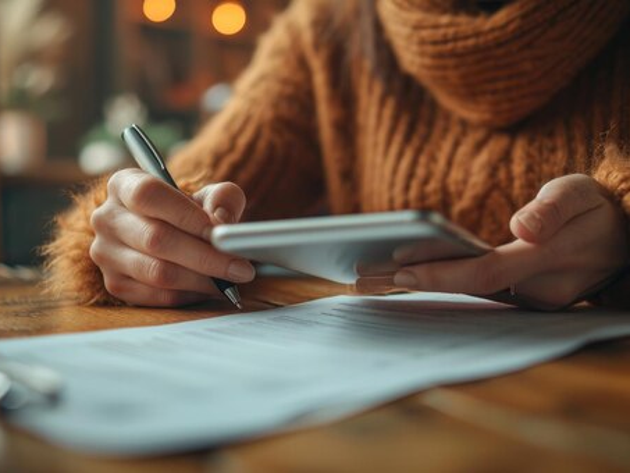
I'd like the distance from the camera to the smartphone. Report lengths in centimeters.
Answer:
Its depth is about 52.6 centimetres.
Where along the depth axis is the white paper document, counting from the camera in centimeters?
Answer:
Depth: 46.9 centimetres.
